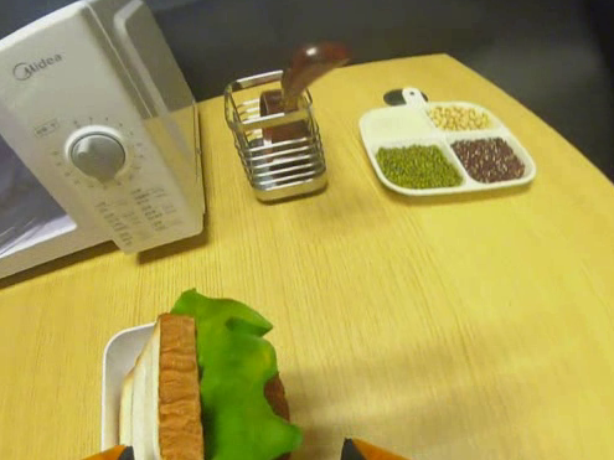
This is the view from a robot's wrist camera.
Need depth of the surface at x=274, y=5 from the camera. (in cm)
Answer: 49.8 centimetres from the camera.
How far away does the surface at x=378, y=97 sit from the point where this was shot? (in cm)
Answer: Depth: 48.6 centimetres.
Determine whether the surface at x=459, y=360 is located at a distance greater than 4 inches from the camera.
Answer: yes
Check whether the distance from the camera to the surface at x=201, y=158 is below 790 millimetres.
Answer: yes
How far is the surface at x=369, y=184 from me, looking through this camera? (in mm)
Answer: Somewhere near 374 millimetres.
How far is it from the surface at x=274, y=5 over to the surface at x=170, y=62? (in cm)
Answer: Roughly 20.1 centimetres.
